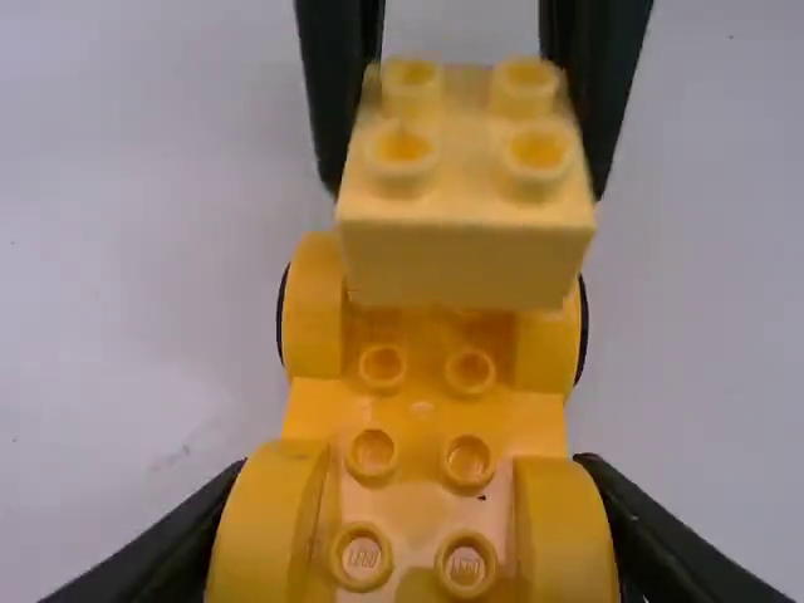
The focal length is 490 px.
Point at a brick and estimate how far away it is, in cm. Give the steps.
Position in the image: (464, 259)
Edge pixels: (341, 185), (591, 185)
Apparent span = 591 − 341 = 250 px
True span ≈ 3.2 cm
Depth = focal length × true span ÷ apparent span = 490 × 3.2 ÷ 250 = 6.3 cm
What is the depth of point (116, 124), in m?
0.173
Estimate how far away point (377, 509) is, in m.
0.081
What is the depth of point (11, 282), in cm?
13.5
